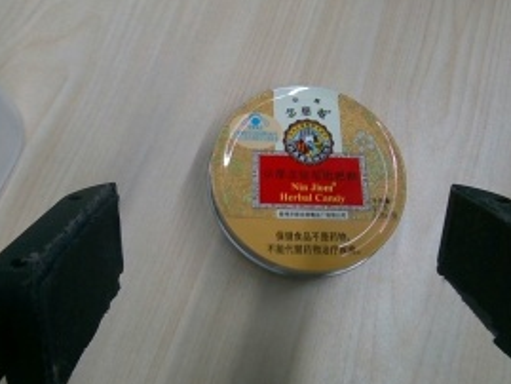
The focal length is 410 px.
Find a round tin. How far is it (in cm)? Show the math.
Position in the image: (308, 166)
Edge pixels: (211, 180), (405, 180)
Size in pixels = 405 - 211 = 194 px
Actual size: about 6.9 cm
Distance = focal length * actual size / size in pixels = 410 * 6.9 / 194 = 14.6 cm
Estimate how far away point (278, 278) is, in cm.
15.6
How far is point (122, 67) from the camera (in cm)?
18.1
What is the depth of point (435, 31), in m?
0.201
